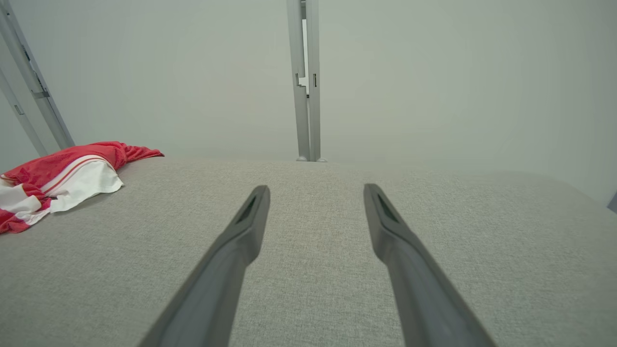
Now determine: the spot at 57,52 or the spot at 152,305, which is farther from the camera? spot at 57,52
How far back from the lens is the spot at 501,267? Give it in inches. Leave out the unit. 9
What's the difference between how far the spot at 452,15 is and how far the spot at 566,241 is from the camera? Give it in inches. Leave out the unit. 11
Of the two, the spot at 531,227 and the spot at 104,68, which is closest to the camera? spot at 531,227
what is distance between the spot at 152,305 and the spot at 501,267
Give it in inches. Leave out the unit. 13
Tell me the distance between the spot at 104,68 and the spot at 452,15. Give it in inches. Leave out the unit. 43
